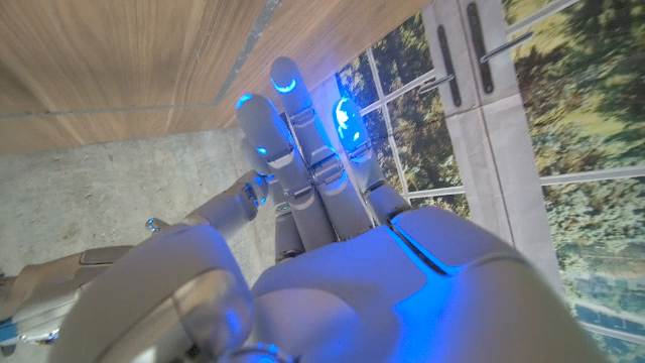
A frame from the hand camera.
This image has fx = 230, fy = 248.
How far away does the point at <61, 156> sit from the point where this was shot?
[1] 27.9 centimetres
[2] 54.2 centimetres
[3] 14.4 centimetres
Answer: [2] 54.2 centimetres
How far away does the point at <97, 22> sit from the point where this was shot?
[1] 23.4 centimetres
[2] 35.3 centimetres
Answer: [1] 23.4 centimetres
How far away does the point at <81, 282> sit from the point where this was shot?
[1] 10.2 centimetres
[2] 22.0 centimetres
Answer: [2] 22.0 centimetres
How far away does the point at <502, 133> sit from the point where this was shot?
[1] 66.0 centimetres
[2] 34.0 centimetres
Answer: [2] 34.0 centimetres
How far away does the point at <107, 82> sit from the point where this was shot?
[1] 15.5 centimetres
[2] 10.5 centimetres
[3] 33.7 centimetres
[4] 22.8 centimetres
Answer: [3] 33.7 centimetres
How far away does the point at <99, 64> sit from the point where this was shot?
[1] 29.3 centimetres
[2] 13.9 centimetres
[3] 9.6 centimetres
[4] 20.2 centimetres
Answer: [1] 29.3 centimetres
